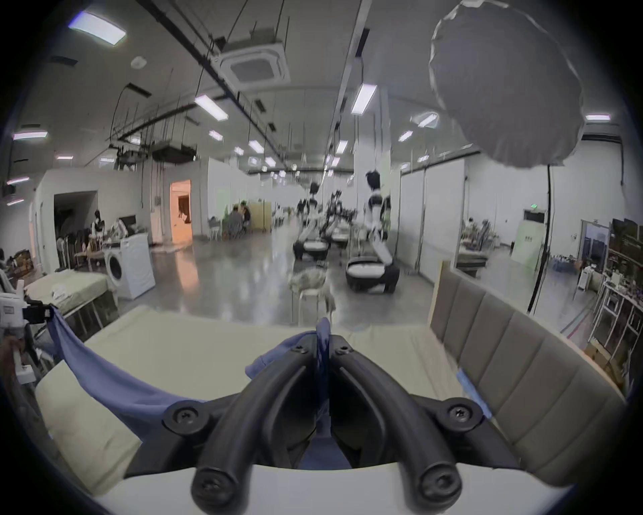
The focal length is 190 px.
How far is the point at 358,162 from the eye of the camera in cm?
551.3

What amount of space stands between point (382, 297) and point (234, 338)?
6.391ft

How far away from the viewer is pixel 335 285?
110.39 inches

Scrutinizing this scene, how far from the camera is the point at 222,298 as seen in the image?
2296 millimetres

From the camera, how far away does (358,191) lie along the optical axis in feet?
18.656

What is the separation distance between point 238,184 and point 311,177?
3.188m

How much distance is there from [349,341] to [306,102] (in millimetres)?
7859

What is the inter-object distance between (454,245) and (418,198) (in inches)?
51.53

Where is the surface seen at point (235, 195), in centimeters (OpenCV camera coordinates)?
(-371.5, -269.3, 745.6)

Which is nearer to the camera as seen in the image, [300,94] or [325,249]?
[325,249]

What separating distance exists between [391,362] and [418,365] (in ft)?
0.407

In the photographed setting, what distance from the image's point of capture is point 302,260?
13.244 ft

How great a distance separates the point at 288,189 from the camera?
760.2cm

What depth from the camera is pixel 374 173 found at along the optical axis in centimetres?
227.1

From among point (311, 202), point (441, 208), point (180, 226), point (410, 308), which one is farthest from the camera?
point (180, 226)

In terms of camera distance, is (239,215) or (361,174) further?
(239,215)

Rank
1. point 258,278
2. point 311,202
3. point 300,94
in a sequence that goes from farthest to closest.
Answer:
point 300,94
point 311,202
point 258,278

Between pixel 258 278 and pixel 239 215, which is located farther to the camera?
pixel 239 215

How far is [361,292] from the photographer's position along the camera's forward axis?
8.289 feet

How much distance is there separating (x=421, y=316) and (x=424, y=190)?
213.4 centimetres

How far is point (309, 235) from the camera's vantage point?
13.726ft

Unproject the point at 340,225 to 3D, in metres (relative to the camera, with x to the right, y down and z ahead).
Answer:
(0.540, -0.913, 5.361)

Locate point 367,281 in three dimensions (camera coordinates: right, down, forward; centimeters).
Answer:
(59.4, 29.6, 238.1)
